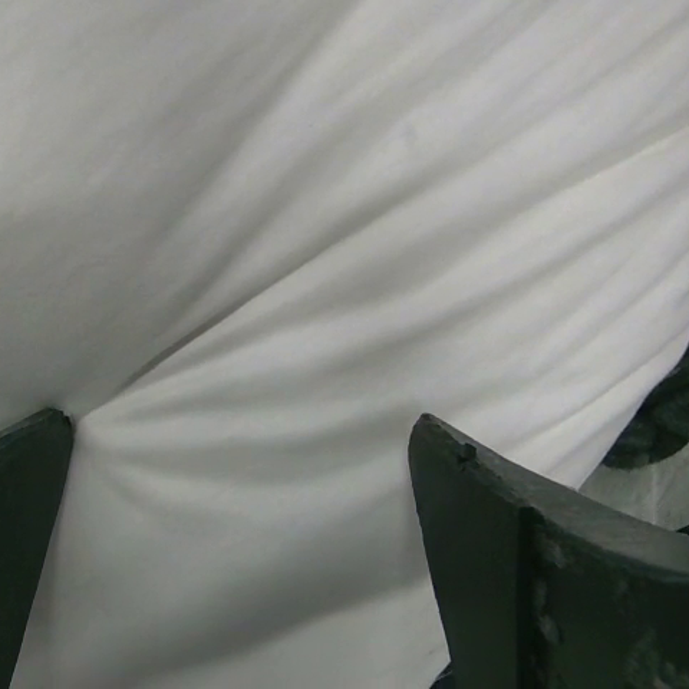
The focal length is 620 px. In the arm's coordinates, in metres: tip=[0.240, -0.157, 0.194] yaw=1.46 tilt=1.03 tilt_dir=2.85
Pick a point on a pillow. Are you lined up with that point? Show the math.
Pillow: at (247, 228)
Spot straight below the gripper: (235, 421)
Error right in the image ≈ -0.004 m
Error up in the image ≈ 0.040 m
Image right, in the arm's axes = (cos(yaw), sin(yaw)) = (cos(1.46), sin(1.46)) = (0.111, 0.994)
Image up, in the arm's axes = (-sin(yaw), cos(yaw)) = (-0.994, 0.111)
Move = error right × image right + error up × image up = -0.004 × (0.111, 0.994) + 0.040 × (-0.994, 0.111) = (-0.040, 0.000) m
Target = tip + move = (0.240, -0.157) + (-0.040, 0.000) = (0.200, -0.157) m
Length of the move = √((-0.040)² + 0.000²) = 0.040 m
Lined up (within 0.02 m)? 0.040 ≥ 0.02, so no
